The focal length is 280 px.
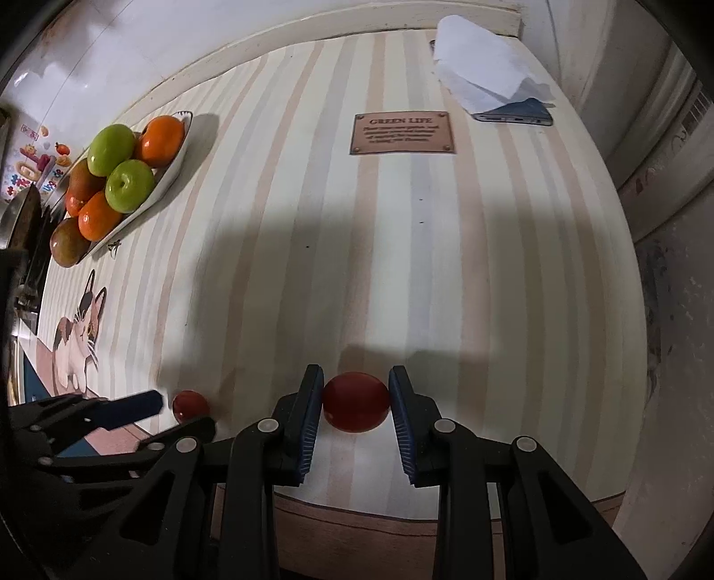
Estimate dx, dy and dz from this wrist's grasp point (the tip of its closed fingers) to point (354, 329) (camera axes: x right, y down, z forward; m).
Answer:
(-0.001, -0.023, 0.017)

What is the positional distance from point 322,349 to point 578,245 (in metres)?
0.168

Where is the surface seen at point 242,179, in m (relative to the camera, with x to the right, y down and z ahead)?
(-0.091, -0.099, 0.193)

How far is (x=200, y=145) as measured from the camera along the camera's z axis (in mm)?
225

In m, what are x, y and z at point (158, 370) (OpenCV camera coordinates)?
(-0.156, 0.053, 0.173)

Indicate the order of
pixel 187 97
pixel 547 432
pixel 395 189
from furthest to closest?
pixel 187 97 > pixel 395 189 > pixel 547 432

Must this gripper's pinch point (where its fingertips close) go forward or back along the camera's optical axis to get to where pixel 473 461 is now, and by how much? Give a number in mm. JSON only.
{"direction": "back", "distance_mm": 70}

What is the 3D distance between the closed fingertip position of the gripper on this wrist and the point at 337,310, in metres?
0.041

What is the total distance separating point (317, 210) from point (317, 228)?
0.013 metres

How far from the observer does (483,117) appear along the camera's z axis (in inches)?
6.11

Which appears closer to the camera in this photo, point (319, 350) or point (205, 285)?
point (319, 350)

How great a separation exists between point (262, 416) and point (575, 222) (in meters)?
0.230

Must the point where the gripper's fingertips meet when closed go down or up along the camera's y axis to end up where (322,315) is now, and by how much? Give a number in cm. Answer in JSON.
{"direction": "up", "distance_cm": 3.0}

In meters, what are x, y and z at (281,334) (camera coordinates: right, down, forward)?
(-0.043, 0.018, 0.155)

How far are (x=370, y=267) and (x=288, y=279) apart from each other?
0.049 m

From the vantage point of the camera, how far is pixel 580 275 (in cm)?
12.3

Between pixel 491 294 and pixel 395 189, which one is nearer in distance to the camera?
pixel 491 294

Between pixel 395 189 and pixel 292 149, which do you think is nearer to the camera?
pixel 395 189

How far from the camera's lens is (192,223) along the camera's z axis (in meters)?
0.196

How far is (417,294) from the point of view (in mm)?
143

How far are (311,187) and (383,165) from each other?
0.051 meters

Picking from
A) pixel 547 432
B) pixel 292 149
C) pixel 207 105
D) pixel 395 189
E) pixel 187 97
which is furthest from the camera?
pixel 187 97

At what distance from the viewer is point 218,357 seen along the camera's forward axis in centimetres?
16.2

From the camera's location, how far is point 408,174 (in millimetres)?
160

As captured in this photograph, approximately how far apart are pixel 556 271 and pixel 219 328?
0.695 feet

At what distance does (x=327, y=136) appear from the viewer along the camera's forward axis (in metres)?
0.183

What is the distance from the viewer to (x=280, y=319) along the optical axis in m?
0.157
